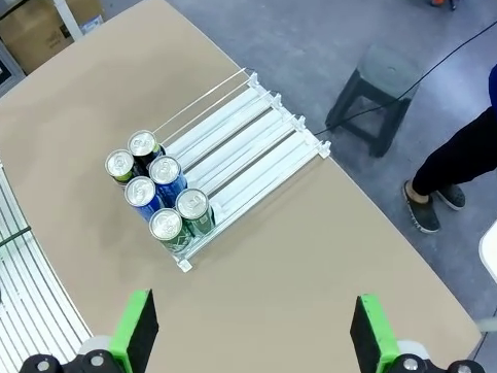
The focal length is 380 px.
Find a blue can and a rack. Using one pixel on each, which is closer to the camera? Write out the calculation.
Blue can: at (140, 193), depth ≈ 58.9 cm
Rack: at (239, 153), depth ≈ 76.0 cm
Depths: 58.9 < 76.0
Answer: blue can
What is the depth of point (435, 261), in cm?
157.1
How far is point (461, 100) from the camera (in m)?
1.846
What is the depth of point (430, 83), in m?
1.877
